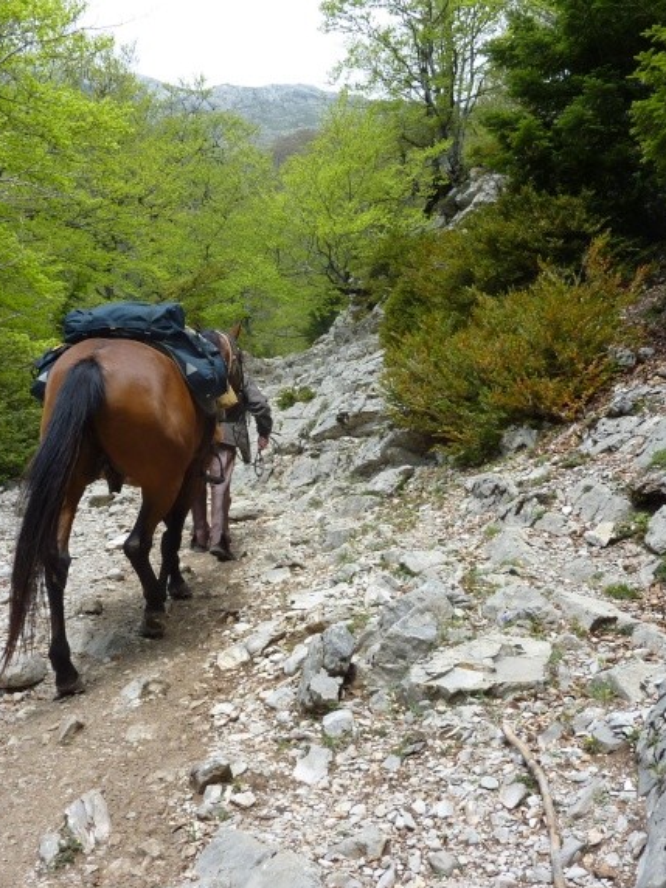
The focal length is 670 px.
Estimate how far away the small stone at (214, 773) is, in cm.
329.9
